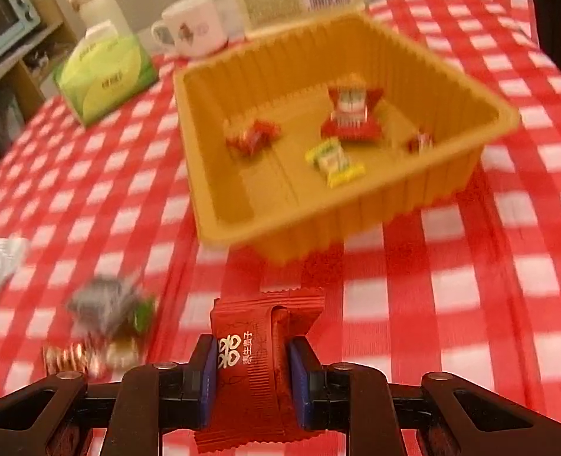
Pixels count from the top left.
Depth estimate for point (438, 6), please. (in inches) Number only.
21.4
Compute the depth of point (251, 272) in camera coordinates. (in inches) Number only.
12.2
Compute the norm of the vector from point (164, 98) to point (485, 125). (in inches) Number only.
17.2
Which of these is closer to the viewer: point (485, 125) or point (377, 398)?
point (377, 398)
distance from point (377, 398) to point (164, 319), in inches? Number only.
9.5
Which of point (249, 3) or point (164, 319) is the shorter distance from the camera?
point (164, 319)
depth from camera for point (164, 98)
(in inches) Number only.
22.3
Measure the straight-line distance from point (249, 3) to point (251, 272). (in inches) Number only.
19.0
